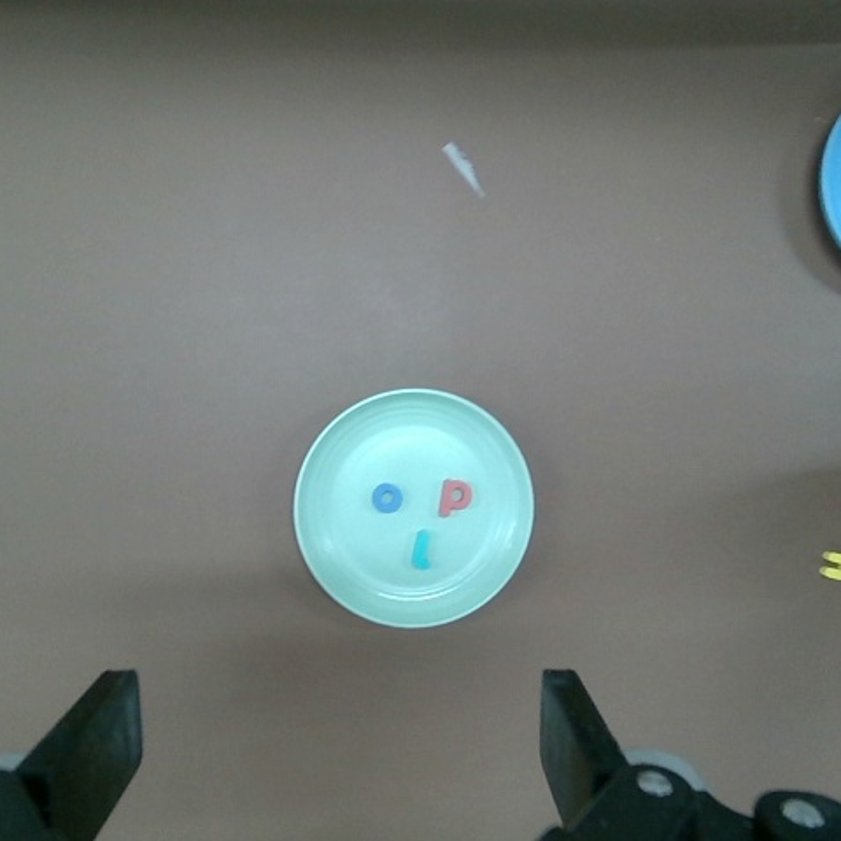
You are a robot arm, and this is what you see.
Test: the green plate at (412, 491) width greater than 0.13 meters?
Yes.
